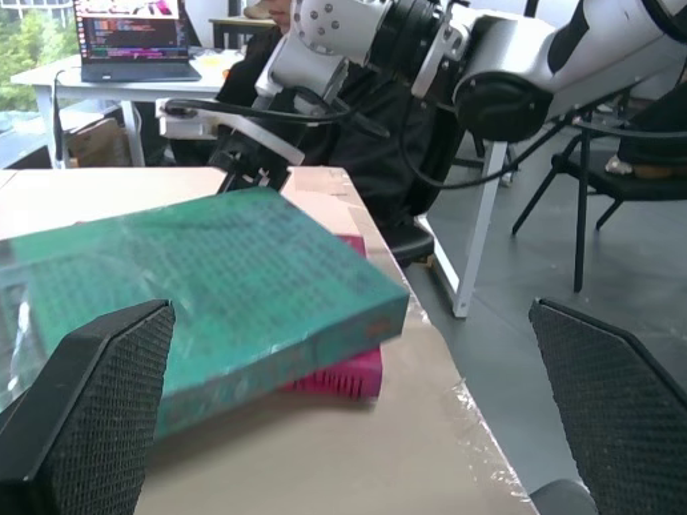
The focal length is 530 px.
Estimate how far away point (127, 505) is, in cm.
7.7
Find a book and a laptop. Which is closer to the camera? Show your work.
Book: pixel (145, 289), depth ~ 26.6 cm
Laptop: pixel (131, 21), depth ~ 129.3 cm
Comparison: 26.6 < 129.3
Answer: book
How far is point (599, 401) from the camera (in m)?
0.080
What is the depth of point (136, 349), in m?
0.083
